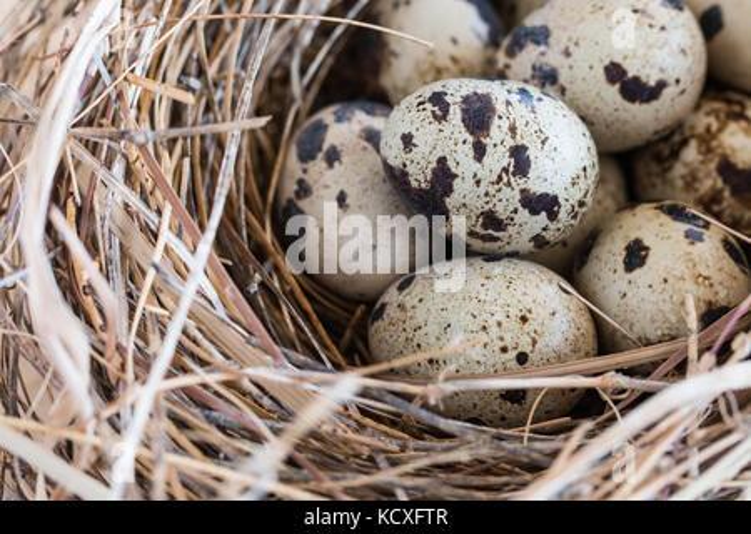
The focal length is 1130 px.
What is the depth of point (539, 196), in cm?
16.0
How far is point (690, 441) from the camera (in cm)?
13.8
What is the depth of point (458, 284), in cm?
16.3
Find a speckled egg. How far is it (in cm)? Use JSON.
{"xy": [491, 321], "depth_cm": 15.8}
